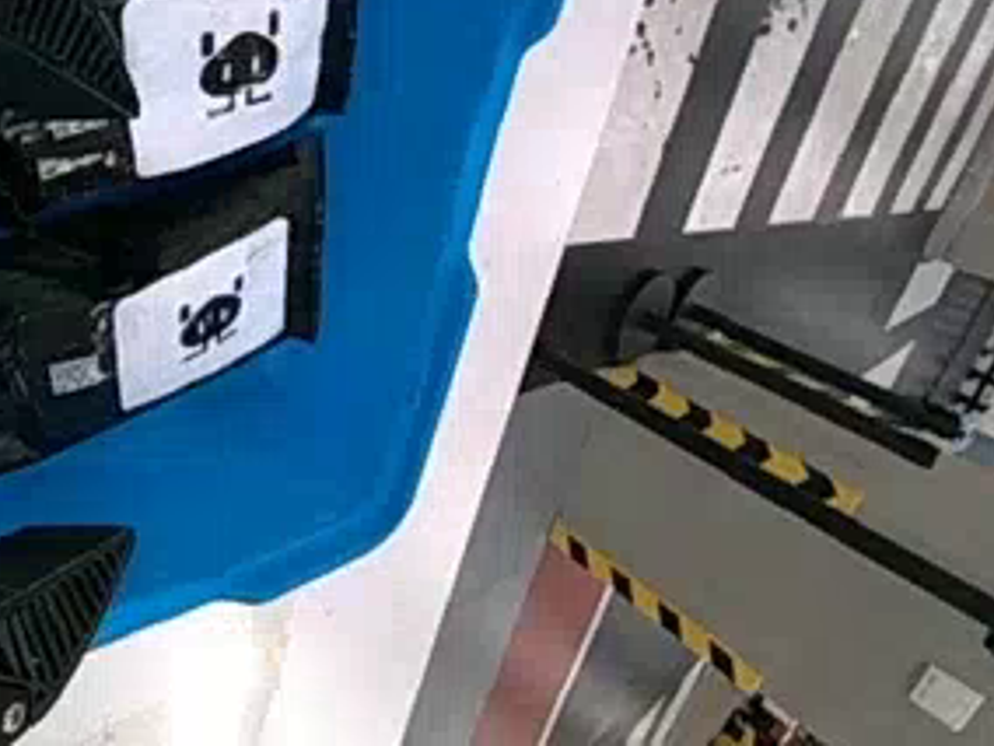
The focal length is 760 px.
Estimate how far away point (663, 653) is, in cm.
502.6
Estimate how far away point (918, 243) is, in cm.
524.1
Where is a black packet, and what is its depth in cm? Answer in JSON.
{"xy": [15, 309], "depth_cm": 19.0}
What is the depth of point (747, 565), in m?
2.247
